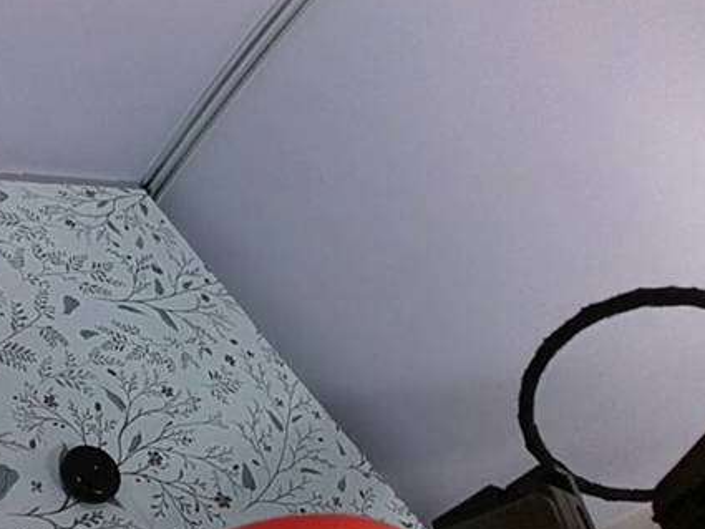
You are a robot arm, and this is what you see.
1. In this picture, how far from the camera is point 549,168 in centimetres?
67.1 cm.
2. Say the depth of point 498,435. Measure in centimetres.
70.0 cm.
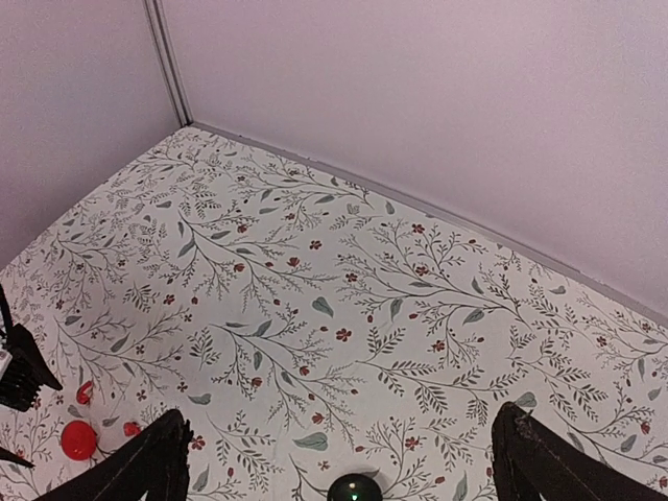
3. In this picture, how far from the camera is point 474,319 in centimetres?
39.2 cm.
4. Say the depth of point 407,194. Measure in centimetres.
56.1 cm.
